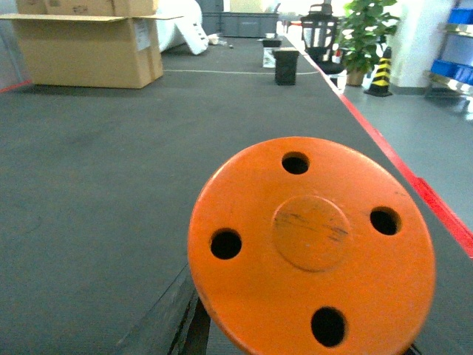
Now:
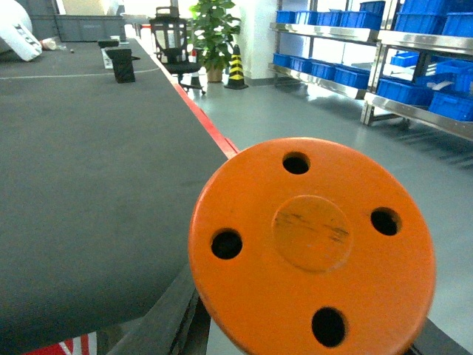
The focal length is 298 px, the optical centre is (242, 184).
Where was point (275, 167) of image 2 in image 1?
moved
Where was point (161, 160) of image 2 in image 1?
hidden
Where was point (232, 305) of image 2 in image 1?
moved
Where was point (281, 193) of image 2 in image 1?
moved
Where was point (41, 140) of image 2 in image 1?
[213, 140]
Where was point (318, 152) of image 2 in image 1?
moved
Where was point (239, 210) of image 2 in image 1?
moved
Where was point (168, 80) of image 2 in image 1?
[329, 86]
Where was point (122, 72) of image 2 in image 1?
[285, 74]
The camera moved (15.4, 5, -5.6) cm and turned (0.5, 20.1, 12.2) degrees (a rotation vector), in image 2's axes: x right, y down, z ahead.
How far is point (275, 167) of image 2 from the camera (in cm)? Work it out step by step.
In image 1: it moved, so can't triangulate
Depth ≈ 8.1 cm
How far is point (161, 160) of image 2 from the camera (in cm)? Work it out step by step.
In image 1: hidden, so can't triangulate
Depth ≈ 64.4 cm
